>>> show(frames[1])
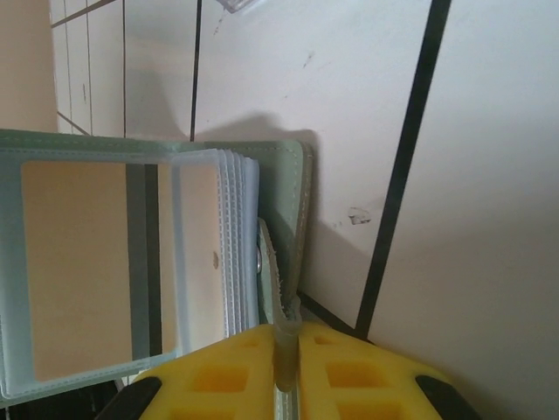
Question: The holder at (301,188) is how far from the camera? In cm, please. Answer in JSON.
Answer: {"estimate_cm": 9.3}

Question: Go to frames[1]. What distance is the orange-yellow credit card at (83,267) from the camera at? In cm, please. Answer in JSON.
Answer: {"estimate_cm": 11.1}

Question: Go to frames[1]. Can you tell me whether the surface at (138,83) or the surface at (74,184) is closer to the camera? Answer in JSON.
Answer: {"estimate": "surface at (74,184)"}

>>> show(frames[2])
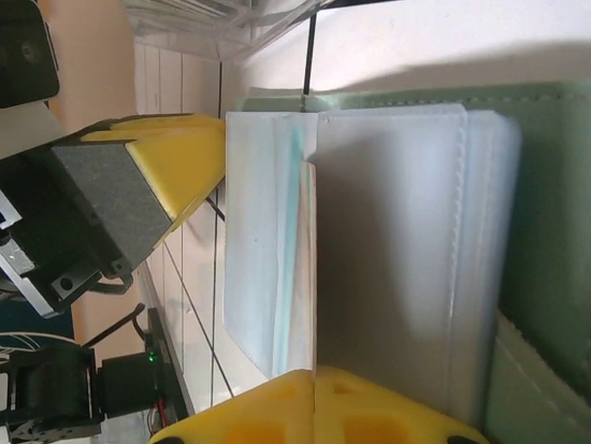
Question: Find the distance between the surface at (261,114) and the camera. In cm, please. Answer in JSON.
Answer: {"estimate_cm": 14.5}

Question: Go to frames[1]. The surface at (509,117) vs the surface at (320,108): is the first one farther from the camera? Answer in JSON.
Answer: {"estimate": false}

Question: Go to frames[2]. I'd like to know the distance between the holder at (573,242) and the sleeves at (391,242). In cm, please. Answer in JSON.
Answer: {"estimate_cm": 3.4}

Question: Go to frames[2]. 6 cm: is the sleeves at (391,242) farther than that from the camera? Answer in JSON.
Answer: {"estimate": true}

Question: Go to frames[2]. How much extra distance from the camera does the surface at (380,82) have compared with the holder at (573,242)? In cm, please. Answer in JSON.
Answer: {"estimate_cm": 4.0}

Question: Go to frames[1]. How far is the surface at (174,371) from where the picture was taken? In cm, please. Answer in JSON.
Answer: {"estimate_cm": 6.6}

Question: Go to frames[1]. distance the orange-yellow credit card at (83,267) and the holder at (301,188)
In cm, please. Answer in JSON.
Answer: {"estimate_cm": 7.6}

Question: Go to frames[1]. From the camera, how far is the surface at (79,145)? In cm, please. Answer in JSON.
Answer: {"estimate_cm": 10.5}

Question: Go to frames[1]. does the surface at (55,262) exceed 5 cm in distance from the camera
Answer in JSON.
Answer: {"estimate": true}

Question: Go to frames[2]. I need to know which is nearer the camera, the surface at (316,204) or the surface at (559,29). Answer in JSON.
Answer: {"estimate": "surface at (559,29)"}

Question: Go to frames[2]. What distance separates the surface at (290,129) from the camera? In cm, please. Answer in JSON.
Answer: {"estimate_cm": 12.7}

